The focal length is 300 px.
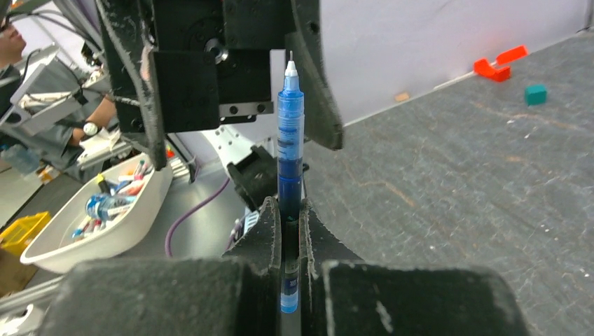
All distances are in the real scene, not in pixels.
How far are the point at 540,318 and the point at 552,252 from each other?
3.25 inches

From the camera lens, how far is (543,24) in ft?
2.234

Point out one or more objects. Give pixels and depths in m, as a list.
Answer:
- translucent blue pen (288, 134): 0.107 m

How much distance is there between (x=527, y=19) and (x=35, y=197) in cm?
505.4

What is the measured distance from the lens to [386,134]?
62.7 centimetres

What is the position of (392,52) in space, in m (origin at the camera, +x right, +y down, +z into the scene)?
(0.225, -0.269, 0.698)

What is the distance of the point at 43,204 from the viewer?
354.5cm

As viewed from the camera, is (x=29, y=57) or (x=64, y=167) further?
(x=64, y=167)

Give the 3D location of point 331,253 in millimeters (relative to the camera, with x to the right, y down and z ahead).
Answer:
(10, 23, 81)

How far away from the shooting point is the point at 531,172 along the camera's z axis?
42.9 centimetres

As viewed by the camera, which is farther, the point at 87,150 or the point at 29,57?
the point at 87,150

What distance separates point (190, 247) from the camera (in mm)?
597

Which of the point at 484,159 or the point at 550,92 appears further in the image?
the point at 550,92

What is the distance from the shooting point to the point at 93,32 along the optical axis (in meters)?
0.599

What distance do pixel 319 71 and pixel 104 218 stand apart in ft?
2.418

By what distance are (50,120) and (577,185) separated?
3.020 ft

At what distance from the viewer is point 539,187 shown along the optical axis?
0.407m

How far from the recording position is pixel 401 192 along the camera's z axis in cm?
49.5
